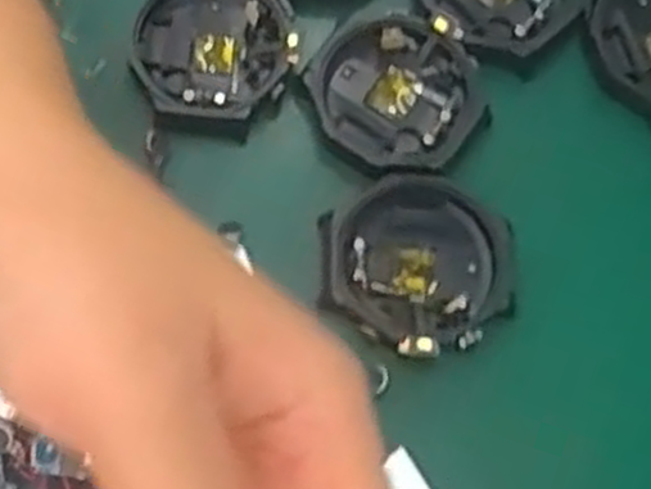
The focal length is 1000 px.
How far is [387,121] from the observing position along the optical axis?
0.993 feet

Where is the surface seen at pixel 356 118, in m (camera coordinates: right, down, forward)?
(0.009, -0.038, 0.301)

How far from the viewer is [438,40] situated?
304 mm

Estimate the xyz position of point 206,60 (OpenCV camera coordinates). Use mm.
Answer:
(-37, -56, 303)

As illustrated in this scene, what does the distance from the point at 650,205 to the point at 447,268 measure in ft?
0.244

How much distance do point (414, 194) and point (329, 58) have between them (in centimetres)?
5.2

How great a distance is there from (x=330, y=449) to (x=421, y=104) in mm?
151

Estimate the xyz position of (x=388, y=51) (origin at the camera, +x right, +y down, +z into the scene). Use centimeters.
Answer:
(1.9, -5.8, 30.6)

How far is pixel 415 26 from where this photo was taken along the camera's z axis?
305mm

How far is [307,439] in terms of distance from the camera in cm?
18.0

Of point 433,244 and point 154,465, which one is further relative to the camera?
point 433,244

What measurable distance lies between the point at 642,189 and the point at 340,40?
4.11 inches

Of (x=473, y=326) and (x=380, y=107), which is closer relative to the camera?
(x=473, y=326)

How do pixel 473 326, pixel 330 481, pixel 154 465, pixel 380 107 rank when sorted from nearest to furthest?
pixel 154 465, pixel 330 481, pixel 473 326, pixel 380 107

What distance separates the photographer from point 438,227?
0.292 m

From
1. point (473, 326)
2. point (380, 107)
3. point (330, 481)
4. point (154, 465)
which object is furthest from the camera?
point (380, 107)

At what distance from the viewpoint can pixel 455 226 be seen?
0.955 feet

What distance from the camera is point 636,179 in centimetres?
32.1

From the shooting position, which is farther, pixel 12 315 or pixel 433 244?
pixel 433 244

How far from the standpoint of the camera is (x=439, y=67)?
30.6cm

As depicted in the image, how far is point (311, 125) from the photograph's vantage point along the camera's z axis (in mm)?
304

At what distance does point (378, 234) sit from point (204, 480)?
145 millimetres

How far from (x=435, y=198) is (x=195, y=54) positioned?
0.279 feet
